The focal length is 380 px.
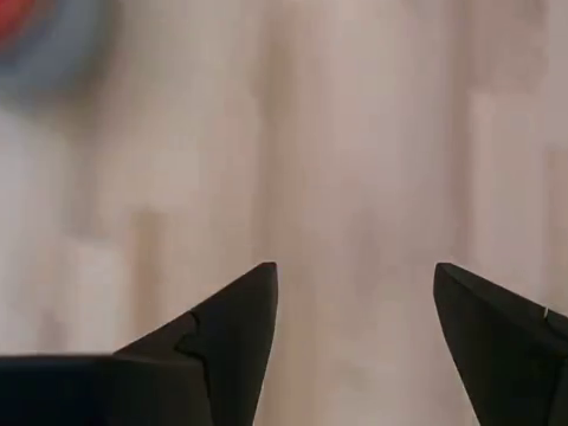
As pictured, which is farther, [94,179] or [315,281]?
[94,179]

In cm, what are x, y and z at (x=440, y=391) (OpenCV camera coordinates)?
(10.5, 11.9, 24.3)

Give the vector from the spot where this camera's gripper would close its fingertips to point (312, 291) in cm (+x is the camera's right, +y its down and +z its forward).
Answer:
(-0.2, 3.3, 15.0)

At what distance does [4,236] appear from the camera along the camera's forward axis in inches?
11.45

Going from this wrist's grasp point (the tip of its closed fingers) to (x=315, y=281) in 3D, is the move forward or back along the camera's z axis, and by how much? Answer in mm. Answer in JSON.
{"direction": "forward", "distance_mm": 150}

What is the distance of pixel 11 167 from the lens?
292 mm

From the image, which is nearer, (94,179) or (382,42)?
(382,42)

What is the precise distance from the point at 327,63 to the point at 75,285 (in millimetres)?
234

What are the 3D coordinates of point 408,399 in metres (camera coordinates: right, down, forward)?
(0.084, 0.125, 0.246)

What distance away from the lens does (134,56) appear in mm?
282

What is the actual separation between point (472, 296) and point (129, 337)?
0.831 ft

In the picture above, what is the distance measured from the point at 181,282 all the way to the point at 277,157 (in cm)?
10.8

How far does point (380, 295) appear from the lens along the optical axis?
251 mm

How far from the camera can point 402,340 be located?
0.25m

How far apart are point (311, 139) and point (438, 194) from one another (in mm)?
93

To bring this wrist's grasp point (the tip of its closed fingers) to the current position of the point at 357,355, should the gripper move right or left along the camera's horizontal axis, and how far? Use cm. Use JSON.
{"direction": "right", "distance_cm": 2.8}

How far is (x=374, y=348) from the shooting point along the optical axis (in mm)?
250

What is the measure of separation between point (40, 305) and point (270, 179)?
0.606 ft

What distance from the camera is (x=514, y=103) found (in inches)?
9.52

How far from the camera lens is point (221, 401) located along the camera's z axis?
0.07 meters

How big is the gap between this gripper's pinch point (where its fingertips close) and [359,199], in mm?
153

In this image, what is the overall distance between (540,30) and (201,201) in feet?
0.85

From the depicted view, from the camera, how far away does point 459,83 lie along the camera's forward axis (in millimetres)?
247

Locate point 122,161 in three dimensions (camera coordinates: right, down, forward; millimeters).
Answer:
(-112, -36, 280)

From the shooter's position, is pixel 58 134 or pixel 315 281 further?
pixel 58 134
